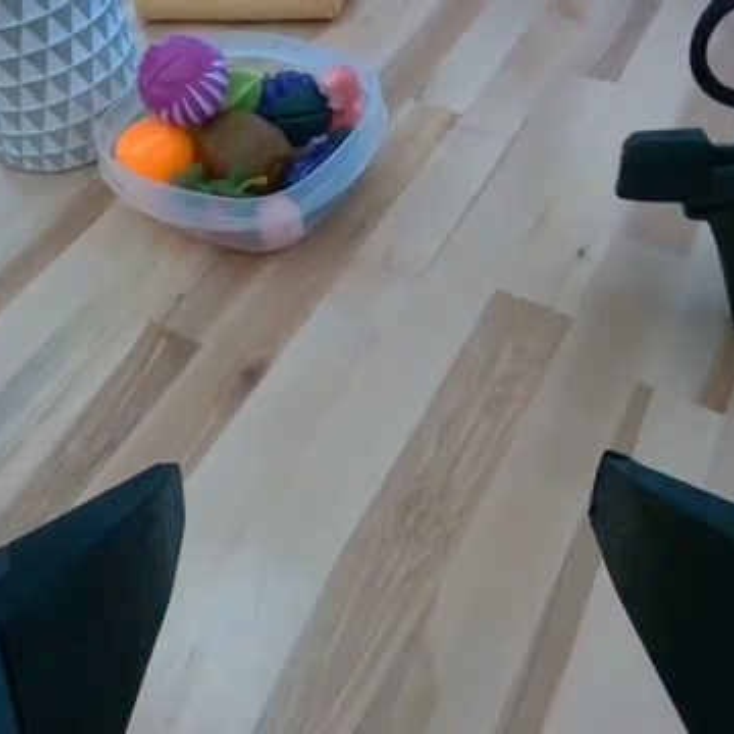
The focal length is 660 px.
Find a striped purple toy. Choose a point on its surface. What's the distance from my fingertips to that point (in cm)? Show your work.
Where the fingertips would meet: pixel (383, 489), depth ≈ 11.0 cm
Striped purple toy: pixel (182, 64), depth ≈ 39.3 cm
Forward = object depth − fingertip depth = 39.3 − 11.0 = 28.3 cm
Right of the fingertips ≈ -9.4 cm
Down from the fingertips ≈ -20.4 cm
Total distance = √(forward² + right² + down²) = √(28.3² + (-9.4)² + (-20.4)²) = 36.1 cm
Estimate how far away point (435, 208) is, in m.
0.432
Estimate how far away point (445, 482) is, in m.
0.326
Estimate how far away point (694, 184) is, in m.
0.315
